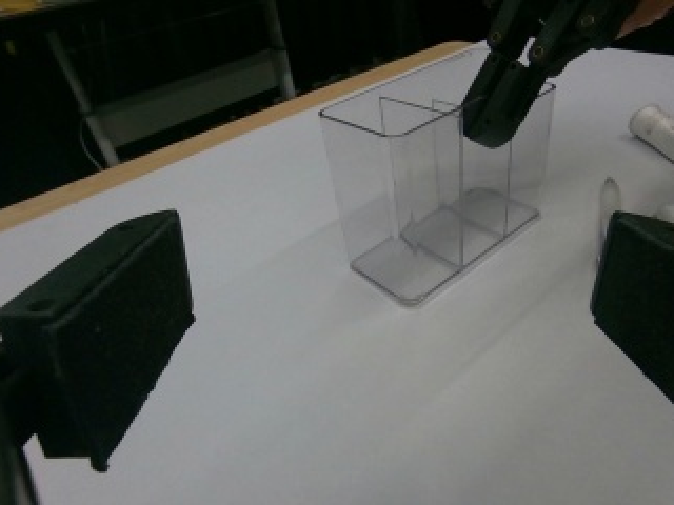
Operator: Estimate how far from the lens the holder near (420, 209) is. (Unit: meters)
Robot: I'd estimate 0.223 m.
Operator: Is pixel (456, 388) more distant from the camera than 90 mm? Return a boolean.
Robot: true
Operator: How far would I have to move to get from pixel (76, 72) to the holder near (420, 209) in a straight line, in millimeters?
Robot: About 1621 mm apart.
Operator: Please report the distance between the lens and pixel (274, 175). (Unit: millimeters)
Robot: About 407 mm from the camera.
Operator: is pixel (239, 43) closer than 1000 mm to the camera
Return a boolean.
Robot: false
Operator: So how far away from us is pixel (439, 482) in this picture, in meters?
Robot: Roughly 0.177 m.
